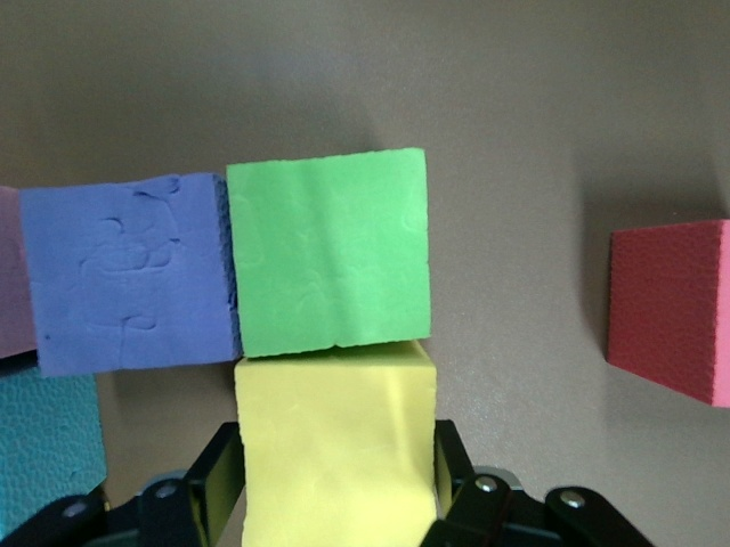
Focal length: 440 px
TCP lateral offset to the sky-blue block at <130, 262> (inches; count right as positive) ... -2.5
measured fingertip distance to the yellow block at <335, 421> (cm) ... 2.8
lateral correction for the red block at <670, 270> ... right
